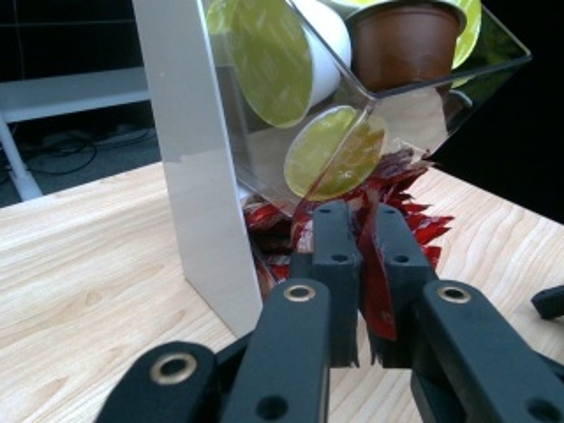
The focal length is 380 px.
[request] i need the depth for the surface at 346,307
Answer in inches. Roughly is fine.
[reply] about 3 inches
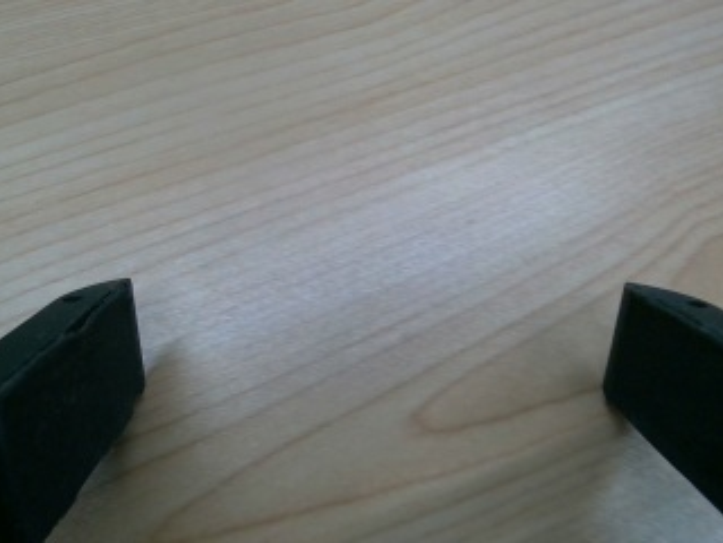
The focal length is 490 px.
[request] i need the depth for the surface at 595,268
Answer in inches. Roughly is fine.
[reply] about 4 inches
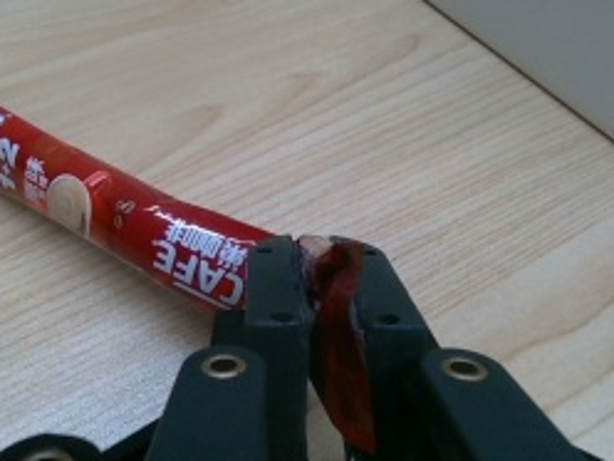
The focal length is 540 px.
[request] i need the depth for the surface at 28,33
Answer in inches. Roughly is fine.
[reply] about 7 inches
